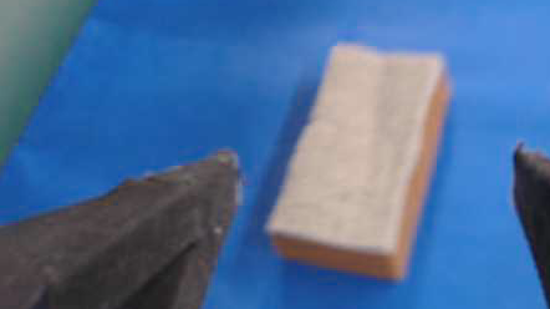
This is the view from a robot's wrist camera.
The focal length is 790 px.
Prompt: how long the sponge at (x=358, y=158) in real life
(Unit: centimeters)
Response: 11.0 cm, roughly.

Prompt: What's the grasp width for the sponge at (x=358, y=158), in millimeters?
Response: 65 mm or so.

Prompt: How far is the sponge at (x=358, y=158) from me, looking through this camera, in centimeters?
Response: I'd estimate 35.5 cm.

